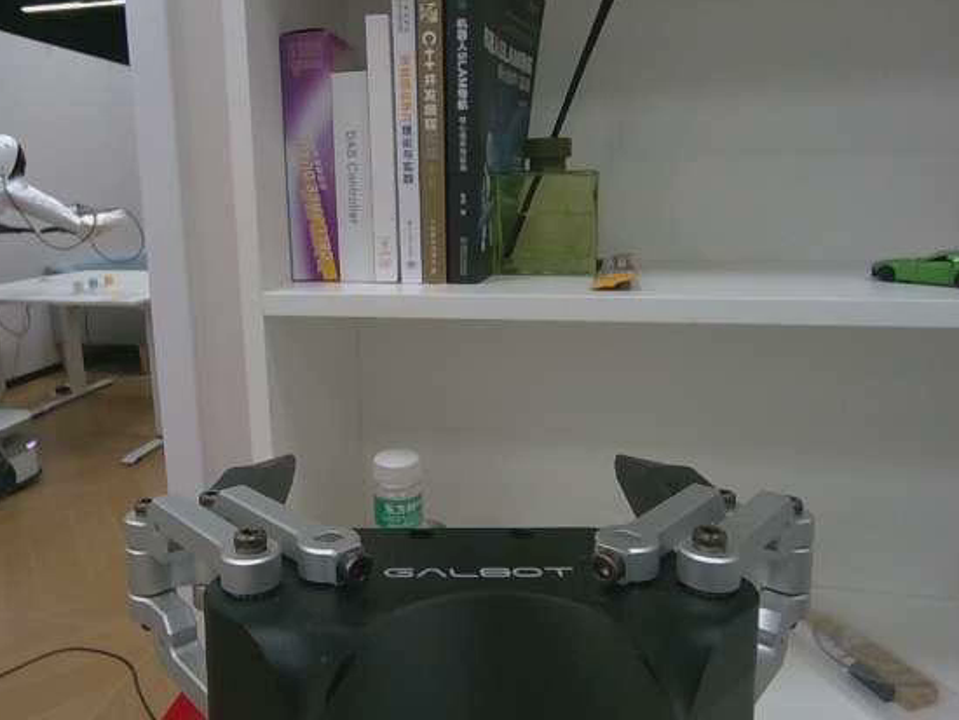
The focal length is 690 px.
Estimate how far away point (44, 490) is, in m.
2.724
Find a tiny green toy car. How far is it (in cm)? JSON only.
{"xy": [951, 267], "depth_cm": 47.8}
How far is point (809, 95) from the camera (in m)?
0.638
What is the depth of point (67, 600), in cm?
199.8
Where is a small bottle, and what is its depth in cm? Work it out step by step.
Position in the image: (396, 468)
Edge pixels: (375, 489), (422, 489)
Span in pixels = 422 - 375 = 47 px
Actual span: about 3.9 cm
Distance = focal length * actual span / span in pixels = 690 * 3.9 / 47 = 57.3 cm
